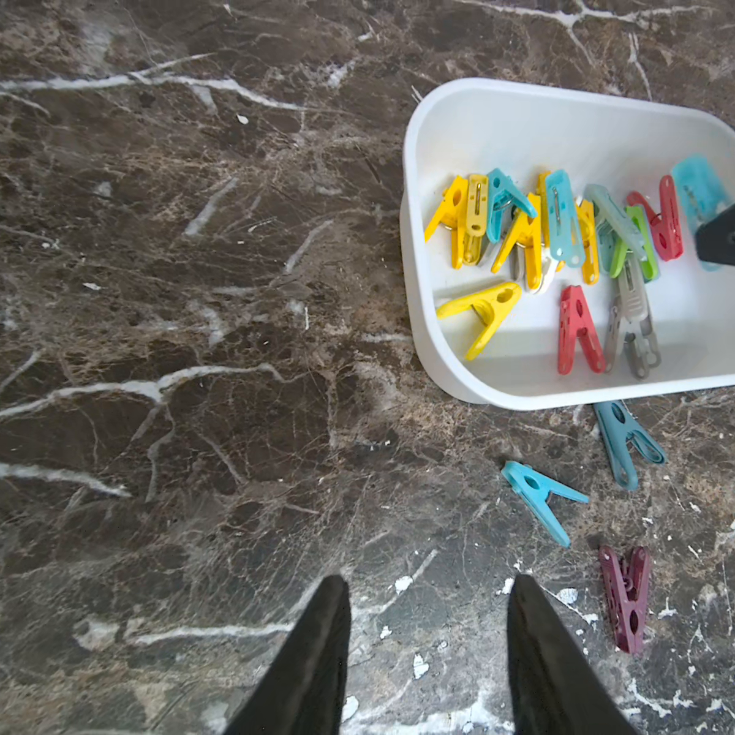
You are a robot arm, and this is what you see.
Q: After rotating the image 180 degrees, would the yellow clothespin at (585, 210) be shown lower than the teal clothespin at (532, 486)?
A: yes
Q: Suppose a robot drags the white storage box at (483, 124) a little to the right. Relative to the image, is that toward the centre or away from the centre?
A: away from the centre
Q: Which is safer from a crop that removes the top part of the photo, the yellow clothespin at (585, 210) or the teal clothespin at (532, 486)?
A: the teal clothespin
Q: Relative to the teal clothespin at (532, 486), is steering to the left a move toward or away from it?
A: away from
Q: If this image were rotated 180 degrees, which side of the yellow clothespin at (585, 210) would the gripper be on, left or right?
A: right
